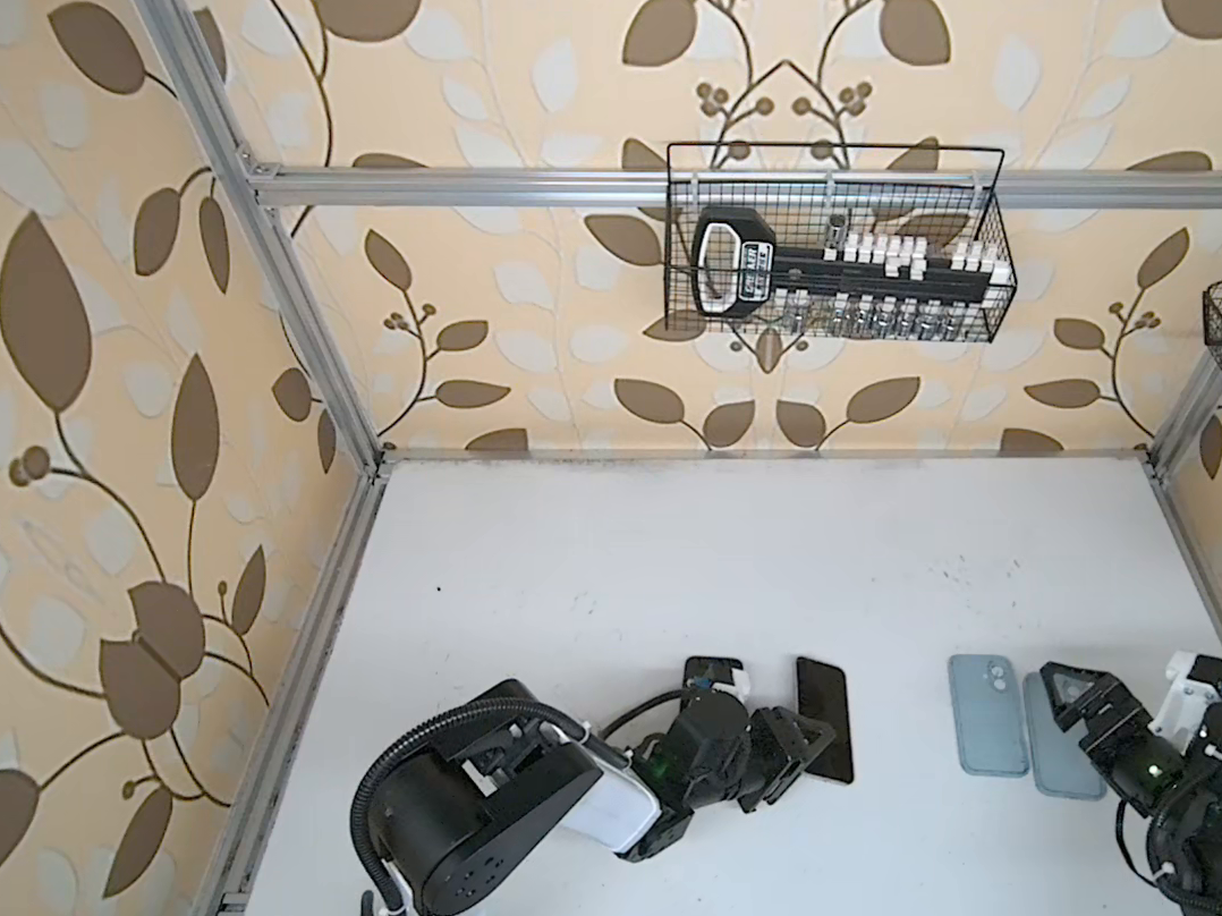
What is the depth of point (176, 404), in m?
0.85
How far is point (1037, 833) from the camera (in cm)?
89.5
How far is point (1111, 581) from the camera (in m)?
1.09
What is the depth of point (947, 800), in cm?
89.5
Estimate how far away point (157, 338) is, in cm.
81.8
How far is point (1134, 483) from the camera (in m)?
1.21
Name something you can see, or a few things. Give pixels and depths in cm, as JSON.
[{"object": "black tool with white bits", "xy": [860, 280], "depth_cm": 84.0}]
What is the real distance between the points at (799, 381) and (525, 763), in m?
0.75
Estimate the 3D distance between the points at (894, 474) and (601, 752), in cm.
73.9
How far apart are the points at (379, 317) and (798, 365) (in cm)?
55.7
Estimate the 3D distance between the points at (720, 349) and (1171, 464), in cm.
69.2
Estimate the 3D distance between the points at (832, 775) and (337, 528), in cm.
78.9
